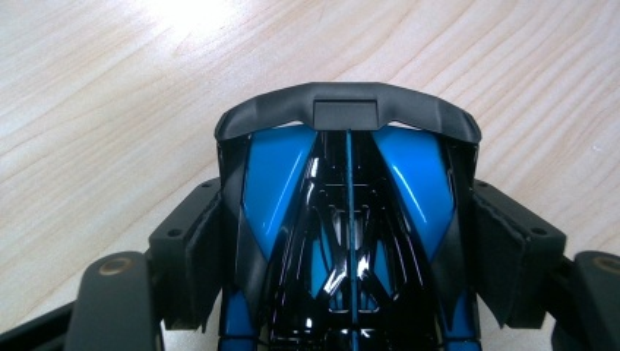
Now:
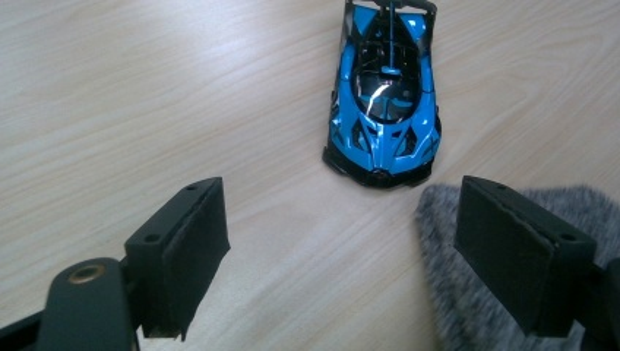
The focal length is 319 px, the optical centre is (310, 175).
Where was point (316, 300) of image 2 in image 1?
out of view
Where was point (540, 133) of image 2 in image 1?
out of view
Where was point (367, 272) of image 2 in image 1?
out of view
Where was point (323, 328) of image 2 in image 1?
out of view
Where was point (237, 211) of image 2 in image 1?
out of view
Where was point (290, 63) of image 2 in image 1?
hidden
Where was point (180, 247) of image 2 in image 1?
on the gripper
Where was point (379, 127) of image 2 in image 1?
out of view
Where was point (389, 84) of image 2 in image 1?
out of view
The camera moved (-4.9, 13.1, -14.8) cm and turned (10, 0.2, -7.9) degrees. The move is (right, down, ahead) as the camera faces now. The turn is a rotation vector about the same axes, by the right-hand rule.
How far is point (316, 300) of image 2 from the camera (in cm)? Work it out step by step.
Same point in image 1: out of view, so can't triangulate
Depth ≈ 15.9 cm
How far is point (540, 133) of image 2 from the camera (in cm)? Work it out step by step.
Same point in image 1: out of view, so can't triangulate
Depth ≈ 22.2 cm
